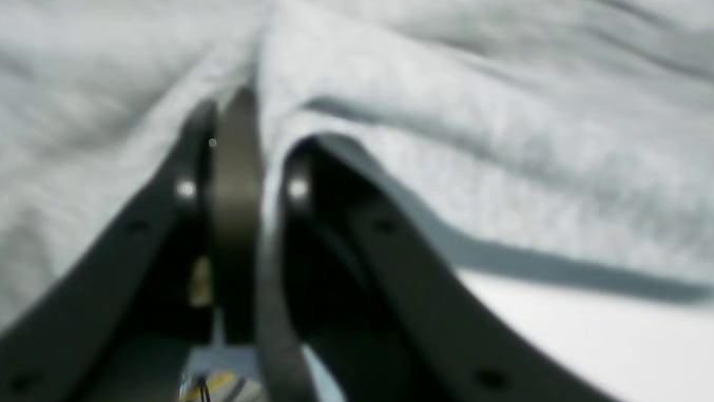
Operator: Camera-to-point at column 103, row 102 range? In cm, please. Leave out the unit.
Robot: 14.1
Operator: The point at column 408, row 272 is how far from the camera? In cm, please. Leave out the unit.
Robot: 7.6
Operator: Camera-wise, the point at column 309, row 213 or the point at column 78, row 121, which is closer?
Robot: point at column 309, row 213
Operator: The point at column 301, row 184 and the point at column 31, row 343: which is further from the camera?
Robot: point at column 301, row 184
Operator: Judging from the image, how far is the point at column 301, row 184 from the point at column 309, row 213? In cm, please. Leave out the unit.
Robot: 0.5
